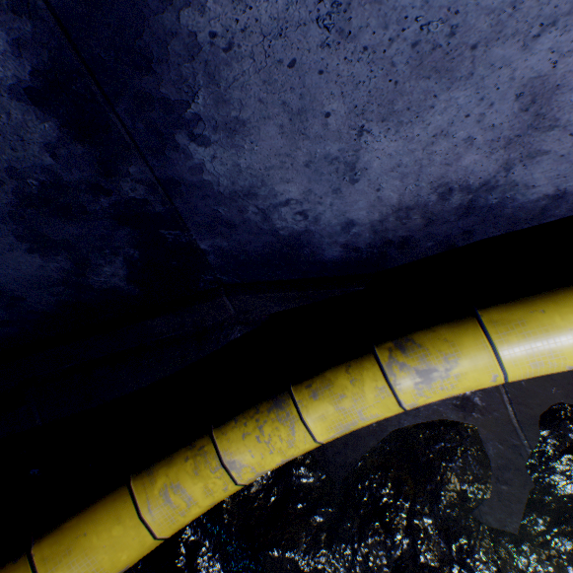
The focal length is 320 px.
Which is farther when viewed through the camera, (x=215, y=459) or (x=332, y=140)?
(x=215, y=459)

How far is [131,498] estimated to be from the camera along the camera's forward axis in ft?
4.98

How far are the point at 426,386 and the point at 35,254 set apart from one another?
1.99 m

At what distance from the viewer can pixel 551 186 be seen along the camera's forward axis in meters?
1.34

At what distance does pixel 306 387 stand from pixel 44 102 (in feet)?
5.14

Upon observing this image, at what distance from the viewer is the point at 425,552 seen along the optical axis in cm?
154

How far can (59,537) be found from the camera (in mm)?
1417

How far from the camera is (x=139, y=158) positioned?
1276 mm

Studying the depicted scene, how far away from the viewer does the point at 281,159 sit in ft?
4.18

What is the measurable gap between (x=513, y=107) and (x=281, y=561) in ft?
7.40

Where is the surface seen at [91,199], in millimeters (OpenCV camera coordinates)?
(-865, -386, 1370)

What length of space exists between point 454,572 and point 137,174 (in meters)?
2.29

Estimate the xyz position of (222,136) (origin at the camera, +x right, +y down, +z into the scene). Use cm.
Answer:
(-25, -58, 119)

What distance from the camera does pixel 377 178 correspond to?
1.34 meters

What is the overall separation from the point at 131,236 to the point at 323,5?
4.14 ft

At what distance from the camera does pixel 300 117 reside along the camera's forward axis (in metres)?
1.13

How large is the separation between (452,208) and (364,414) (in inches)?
41.9

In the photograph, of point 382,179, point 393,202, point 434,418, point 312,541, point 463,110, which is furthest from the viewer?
point 434,418

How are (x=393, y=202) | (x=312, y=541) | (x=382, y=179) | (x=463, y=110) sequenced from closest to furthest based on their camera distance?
(x=463, y=110), (x=382, y=179), (x=393, y=202), (x=312, y=541)

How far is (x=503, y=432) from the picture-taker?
182 cm

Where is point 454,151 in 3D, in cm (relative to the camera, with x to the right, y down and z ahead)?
(65, -53, 123)

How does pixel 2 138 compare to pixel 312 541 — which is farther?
pixel 312 541

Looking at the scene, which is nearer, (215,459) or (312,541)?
(215,459)
